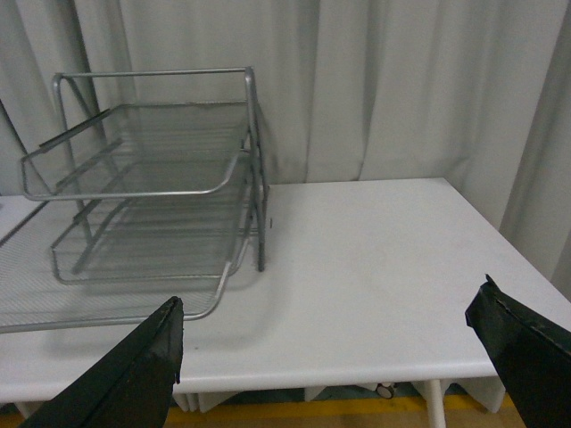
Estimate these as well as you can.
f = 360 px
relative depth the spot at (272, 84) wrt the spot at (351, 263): 4.6 inches
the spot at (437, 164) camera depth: 29.8 inches
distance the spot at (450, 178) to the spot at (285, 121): 14.8 inches
